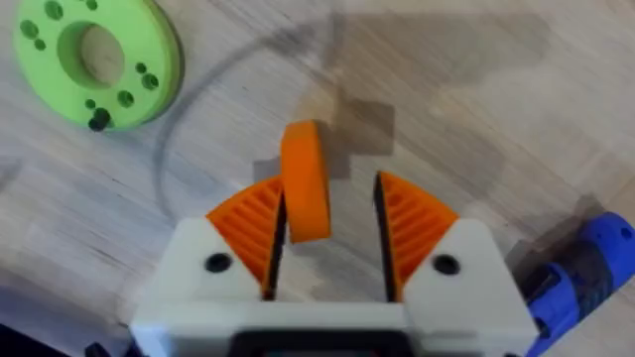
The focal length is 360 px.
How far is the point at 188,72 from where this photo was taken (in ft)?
0.763

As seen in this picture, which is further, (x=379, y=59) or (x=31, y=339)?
(x=31, y=339)

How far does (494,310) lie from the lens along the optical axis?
0.400 feet

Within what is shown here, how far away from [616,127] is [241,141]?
25.4 centimetres

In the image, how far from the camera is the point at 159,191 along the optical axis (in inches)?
10.22

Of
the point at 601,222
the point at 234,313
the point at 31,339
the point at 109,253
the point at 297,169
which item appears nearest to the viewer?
the point at 234,313

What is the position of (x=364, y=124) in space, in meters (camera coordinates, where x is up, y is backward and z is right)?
(0.033, -0.244, 0.029)

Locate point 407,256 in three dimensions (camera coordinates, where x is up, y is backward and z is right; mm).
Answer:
(-34, -150, 35)

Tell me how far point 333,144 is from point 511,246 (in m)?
0.157

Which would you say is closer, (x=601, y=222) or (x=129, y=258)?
(x=601, y=222)

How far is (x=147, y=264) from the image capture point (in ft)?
0.913

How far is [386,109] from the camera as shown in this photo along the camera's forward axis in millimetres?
241

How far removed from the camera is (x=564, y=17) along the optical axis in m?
0.223

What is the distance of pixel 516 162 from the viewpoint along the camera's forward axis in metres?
0.253

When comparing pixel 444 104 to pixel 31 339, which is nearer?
pixel 444 104

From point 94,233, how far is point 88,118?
3.79 inches

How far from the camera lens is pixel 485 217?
267 mm

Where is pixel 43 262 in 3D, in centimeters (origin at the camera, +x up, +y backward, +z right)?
(-6.9, -27.8, -21.4)

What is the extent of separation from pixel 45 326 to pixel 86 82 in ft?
0.705

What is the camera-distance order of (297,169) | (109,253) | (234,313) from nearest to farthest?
(234,313) < (297,169) < (109,253)

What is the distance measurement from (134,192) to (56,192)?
57 mm

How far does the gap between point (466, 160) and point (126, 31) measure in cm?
22.8

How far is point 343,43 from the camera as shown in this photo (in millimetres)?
227
